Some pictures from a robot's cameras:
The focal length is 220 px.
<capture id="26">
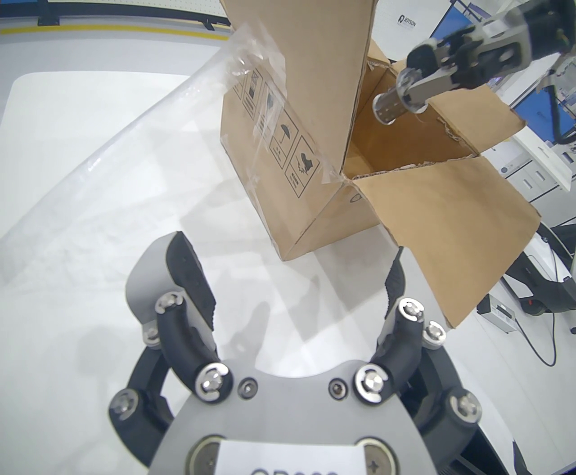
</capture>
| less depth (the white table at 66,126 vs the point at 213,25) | the white table at 66,126 |
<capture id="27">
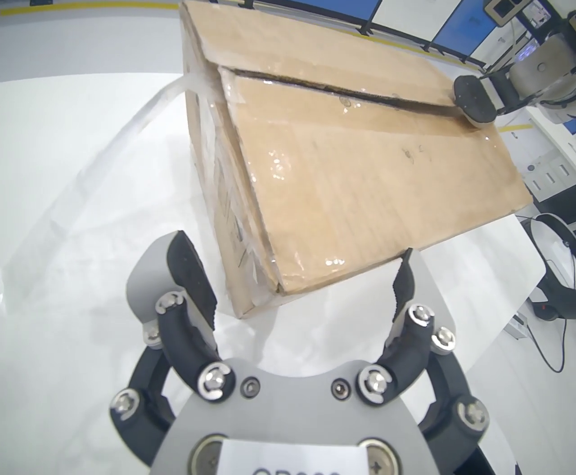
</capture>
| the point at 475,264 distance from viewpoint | 39 cm |
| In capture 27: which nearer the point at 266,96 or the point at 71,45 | the point at 266,96 |
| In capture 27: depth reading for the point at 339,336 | 25 cm |
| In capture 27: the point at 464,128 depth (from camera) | 22 cm |
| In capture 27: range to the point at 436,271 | 35 cm |
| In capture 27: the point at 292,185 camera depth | 11 cm |
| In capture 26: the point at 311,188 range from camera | 20 cm |
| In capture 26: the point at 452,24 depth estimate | 268 cm |
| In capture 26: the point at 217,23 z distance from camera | 176 cm |
